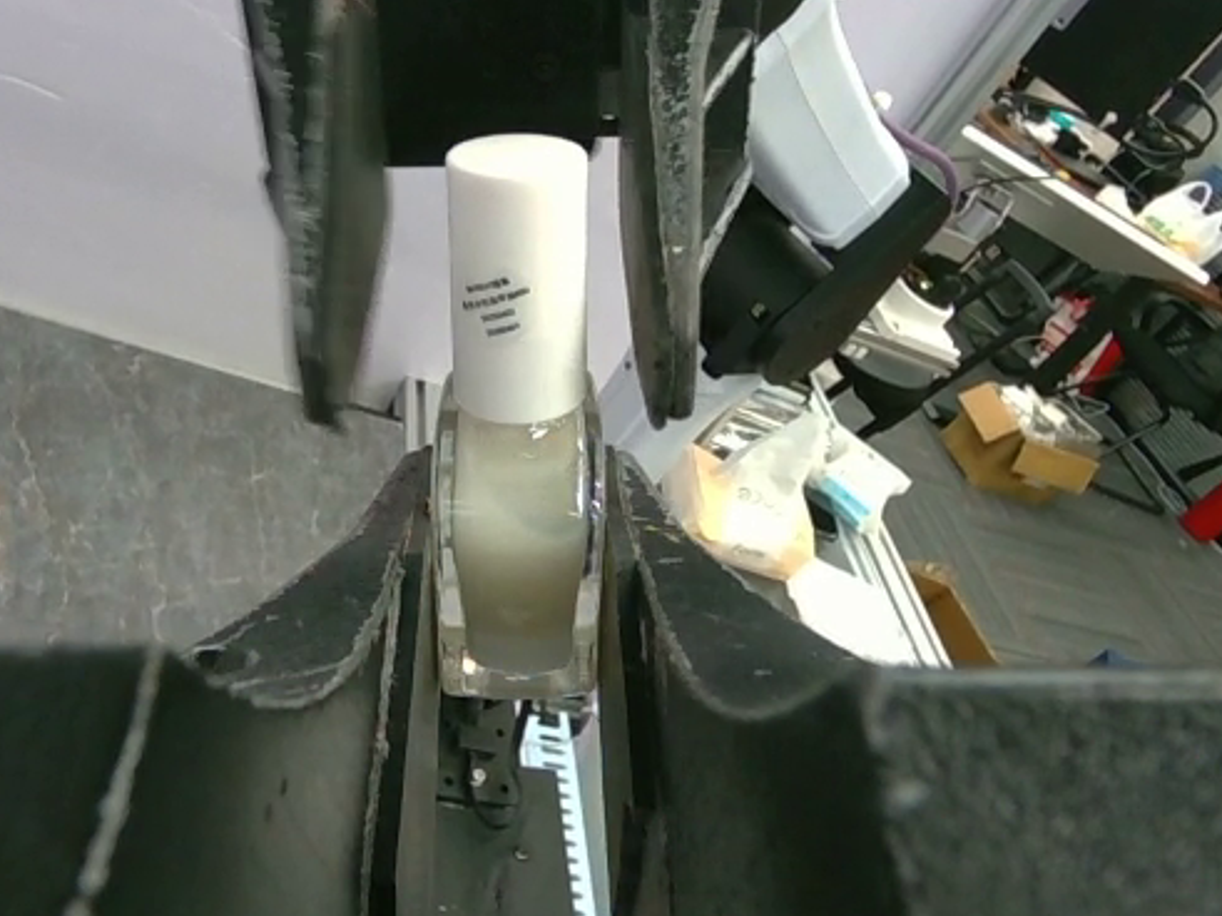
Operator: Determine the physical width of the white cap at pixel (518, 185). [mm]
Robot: About 15 mm.
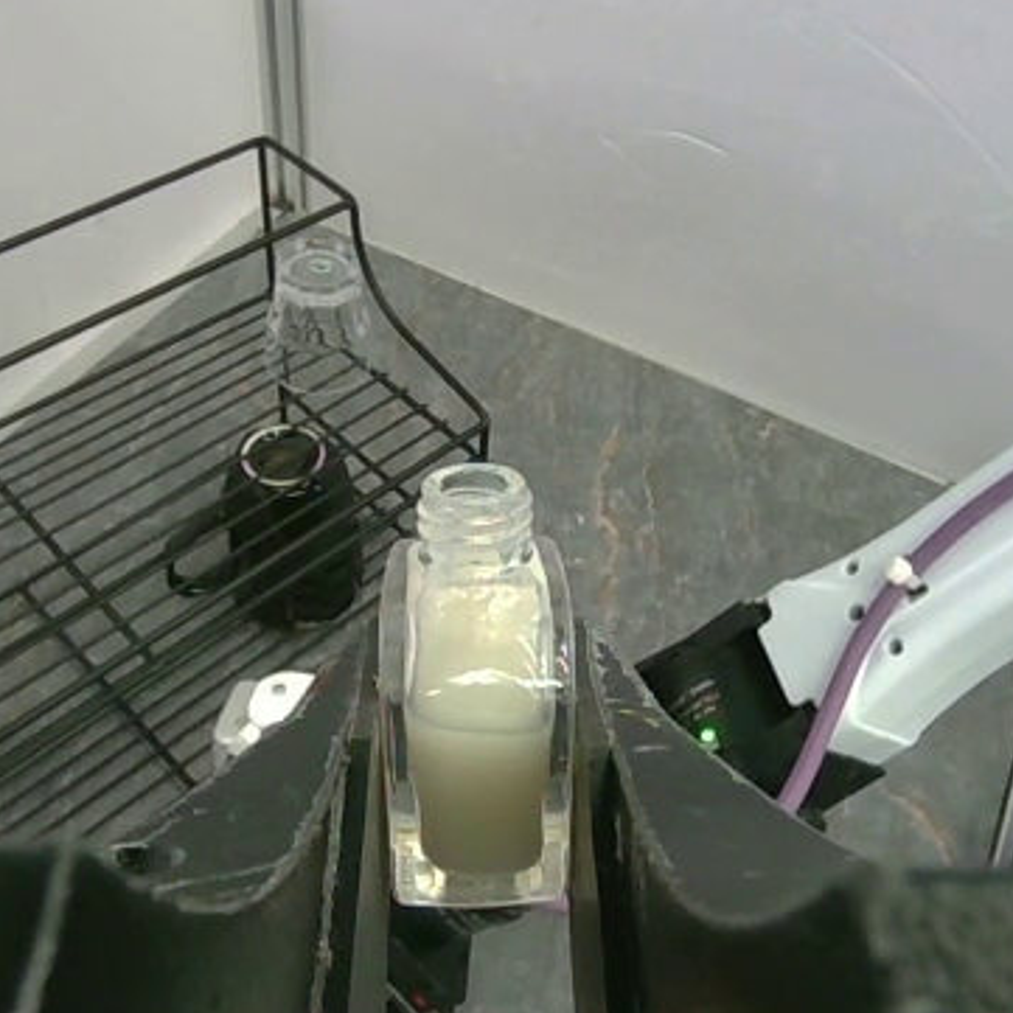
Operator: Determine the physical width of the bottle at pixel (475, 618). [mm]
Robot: About 20 mm.
